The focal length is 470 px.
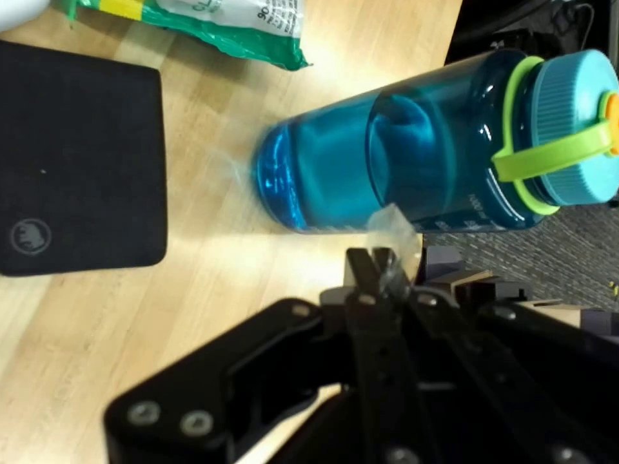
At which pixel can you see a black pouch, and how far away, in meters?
(75, 162), 0.248 meters

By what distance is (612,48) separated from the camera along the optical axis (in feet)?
9.795

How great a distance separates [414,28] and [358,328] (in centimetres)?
45.3

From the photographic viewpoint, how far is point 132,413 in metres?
0.084

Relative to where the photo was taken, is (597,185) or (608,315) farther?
(608,315)

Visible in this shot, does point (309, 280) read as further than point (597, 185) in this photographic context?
Yes

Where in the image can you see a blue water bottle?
(345, 162)

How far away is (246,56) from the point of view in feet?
1.022

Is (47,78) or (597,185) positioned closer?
(597,185)

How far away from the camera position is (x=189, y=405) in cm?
8.7

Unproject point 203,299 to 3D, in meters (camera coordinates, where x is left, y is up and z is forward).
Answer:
(0.071, -0.045, 0.314)

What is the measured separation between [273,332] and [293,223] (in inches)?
8.98

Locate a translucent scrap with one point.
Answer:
(396, 232)

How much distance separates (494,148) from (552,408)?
15.5 cm

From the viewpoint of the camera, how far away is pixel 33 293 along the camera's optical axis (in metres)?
0.245

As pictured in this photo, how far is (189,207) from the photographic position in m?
0.308

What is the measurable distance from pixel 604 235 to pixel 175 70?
3411 millimetres

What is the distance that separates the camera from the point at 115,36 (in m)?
0.278

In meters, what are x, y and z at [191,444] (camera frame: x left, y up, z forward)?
(0.022, -0.039, 0.087)

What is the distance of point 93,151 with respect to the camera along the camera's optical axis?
0.254m
